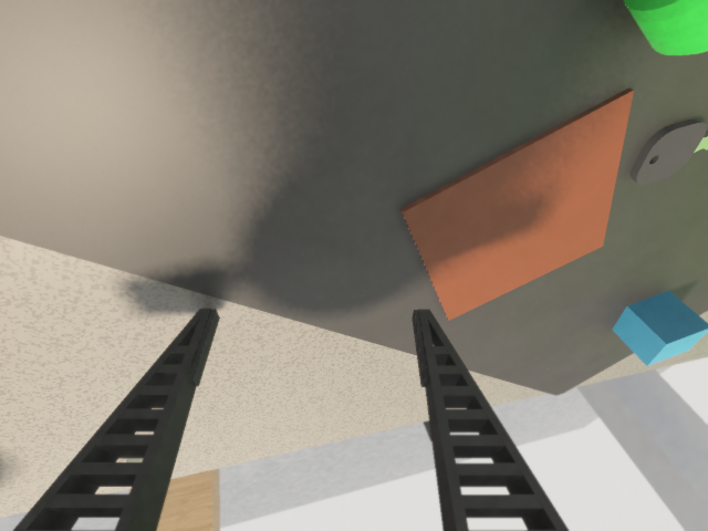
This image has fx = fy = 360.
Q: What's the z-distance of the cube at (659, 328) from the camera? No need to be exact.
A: Looks like 24 centimetres.
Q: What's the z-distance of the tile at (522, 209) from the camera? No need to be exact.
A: Looks like 15 centimetres.
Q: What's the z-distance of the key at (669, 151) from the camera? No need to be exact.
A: Looks like 15 centimetres.
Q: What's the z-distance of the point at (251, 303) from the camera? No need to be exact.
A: Looks like 15 centimetres.
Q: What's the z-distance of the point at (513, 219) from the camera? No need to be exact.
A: Looks like 15 centimetres.
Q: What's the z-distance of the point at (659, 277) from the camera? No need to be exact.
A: Looks like 24 centimetres.
